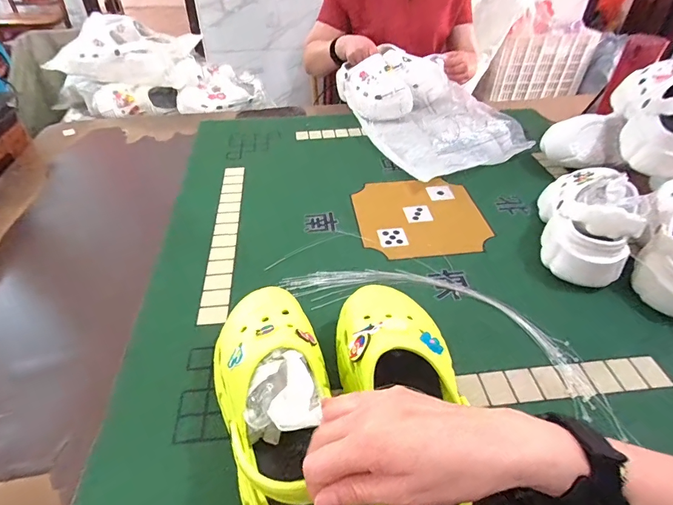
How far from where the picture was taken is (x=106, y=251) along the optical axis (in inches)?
26.08

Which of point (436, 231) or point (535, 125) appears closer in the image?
point (436, 231)

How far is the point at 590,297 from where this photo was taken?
1.784ft

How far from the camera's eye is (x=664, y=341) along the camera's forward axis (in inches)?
19.91

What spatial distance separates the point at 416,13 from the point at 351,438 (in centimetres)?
116.9

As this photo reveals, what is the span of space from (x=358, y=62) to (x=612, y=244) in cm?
73.5

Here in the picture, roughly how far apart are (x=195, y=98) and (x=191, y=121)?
0.116m

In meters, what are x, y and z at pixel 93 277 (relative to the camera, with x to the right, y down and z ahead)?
(-0.384, 0.039, 0.620)

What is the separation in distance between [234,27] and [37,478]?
253.7cm

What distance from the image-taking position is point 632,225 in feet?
1.654

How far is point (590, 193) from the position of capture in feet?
1.780

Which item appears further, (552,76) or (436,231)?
(552,76)

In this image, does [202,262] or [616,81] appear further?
[616,81]

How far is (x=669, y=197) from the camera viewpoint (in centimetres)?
59.8

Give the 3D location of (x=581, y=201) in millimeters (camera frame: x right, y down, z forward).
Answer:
(336, -70, 540)

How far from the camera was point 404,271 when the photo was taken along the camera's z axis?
0.572 metres

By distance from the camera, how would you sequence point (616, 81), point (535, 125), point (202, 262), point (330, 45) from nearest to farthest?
point (202, 262) → point (616, 81) → point (535, 125) → point (330, 45)

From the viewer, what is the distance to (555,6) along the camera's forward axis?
7.239ft

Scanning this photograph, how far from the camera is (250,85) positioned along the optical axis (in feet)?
3.792

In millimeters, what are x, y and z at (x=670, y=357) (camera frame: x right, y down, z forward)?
(411, 129, 483)

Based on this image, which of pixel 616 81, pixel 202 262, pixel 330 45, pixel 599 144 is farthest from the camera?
pixel 330 45

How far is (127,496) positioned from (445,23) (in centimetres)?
124.0

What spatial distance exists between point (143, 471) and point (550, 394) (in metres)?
0.478
